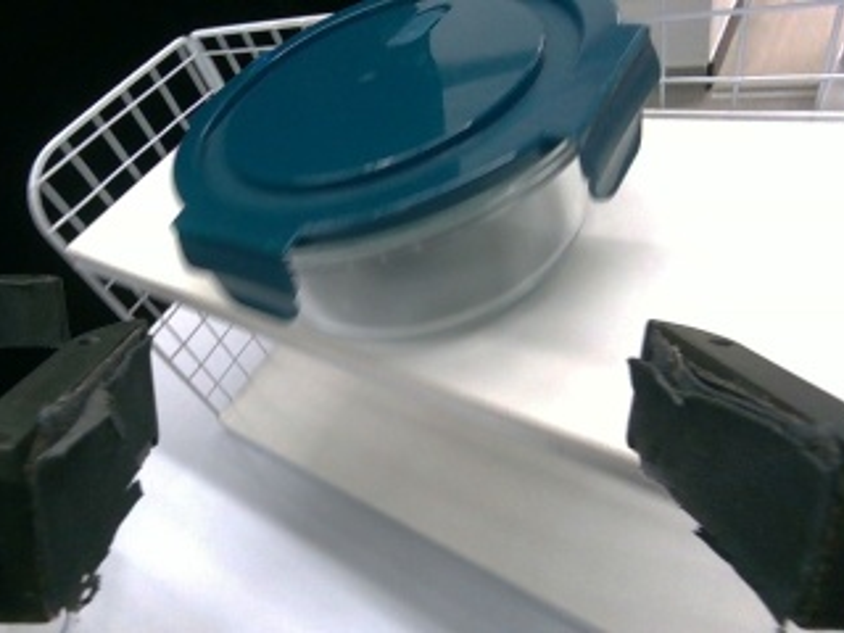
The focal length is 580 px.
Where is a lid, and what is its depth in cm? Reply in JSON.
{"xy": [415, 101], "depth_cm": 17.3}
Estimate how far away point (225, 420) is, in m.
0.462
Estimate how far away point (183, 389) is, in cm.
52.3
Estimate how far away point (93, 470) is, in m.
0.075
